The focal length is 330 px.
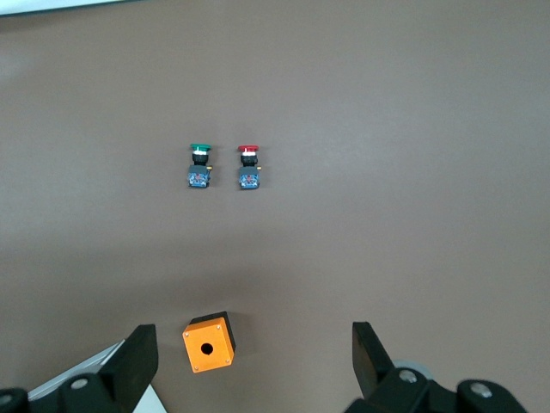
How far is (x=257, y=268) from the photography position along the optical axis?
2.111ft

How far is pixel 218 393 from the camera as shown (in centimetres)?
66.4

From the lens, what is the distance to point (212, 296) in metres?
0.648

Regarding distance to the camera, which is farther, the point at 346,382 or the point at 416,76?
the point at 346,382

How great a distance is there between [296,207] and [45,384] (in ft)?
1.972

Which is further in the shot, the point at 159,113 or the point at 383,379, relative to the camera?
the point at 159,113

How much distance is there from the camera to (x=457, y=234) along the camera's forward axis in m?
0.633

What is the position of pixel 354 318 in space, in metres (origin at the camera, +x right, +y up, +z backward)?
(0.152, -0.217, -0.648)

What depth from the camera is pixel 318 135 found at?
623 mm

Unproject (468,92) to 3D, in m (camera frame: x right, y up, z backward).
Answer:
(0.356, 0.214, -0.611)

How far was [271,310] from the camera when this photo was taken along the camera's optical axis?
2.130 ft

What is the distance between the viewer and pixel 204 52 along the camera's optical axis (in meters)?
0.614

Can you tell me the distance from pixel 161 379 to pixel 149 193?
37.5 cm

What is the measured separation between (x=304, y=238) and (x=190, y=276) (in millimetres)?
234

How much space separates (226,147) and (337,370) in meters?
0.487

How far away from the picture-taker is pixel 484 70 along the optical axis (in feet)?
1.993

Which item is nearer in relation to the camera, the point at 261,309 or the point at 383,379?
the point at 383,379
